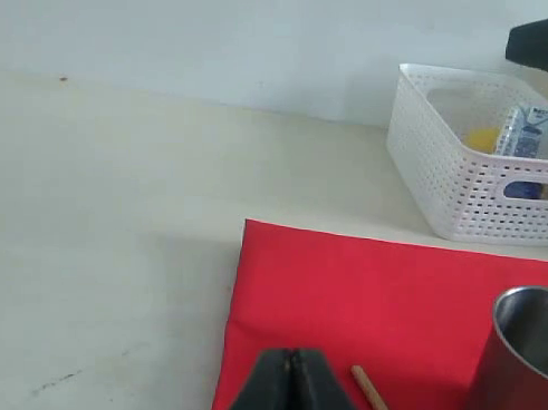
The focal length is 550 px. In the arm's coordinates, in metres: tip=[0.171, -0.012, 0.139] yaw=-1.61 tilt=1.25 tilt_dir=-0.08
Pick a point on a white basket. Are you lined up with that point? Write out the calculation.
White basket: at (498, 167)
Spot straight below the gripper: below the image
Error right in the image: about 0.180 m
Error up in the image: about 0.308 m
Image right, in the arm's axes = (cos(yaw), sin(yaw)) = (cos(-1.61), sin(-1.61)) = (-0.039, -0.999)
Image up, in the arm's axes = (-sin(yaw), cos(yaw)) = (0.999, -0.039)
Move = error right * image right + error up * image up = 0.180 * (-0.039, -0.999) + 0.308 * (0.999, -0.039) = (0.301, -0.192) m
Target = tip + move = (0.171, -0.012) + (0.301, -0.192) = (0.472, -0.204) m
Length of the move = sqrt(0.301^2 + (-0.192)^2) = 0.357 m
Lined up (within 0.02 m)? 0.357 >= 0.02, so no
